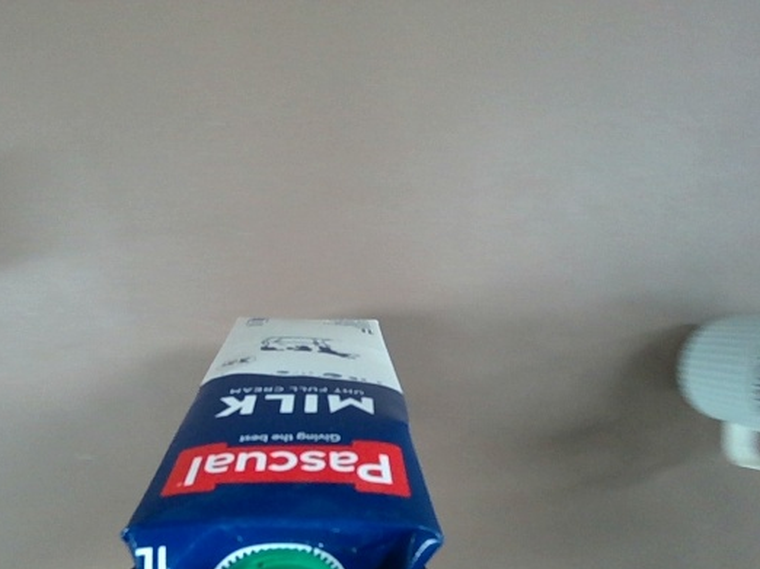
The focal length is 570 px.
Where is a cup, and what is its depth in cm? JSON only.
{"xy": [733, 371], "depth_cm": 35.4}
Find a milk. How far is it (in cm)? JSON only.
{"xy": [290, 466], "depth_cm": 13.2}
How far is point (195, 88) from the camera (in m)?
0.39
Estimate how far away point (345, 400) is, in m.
0.17
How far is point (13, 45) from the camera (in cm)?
38.2
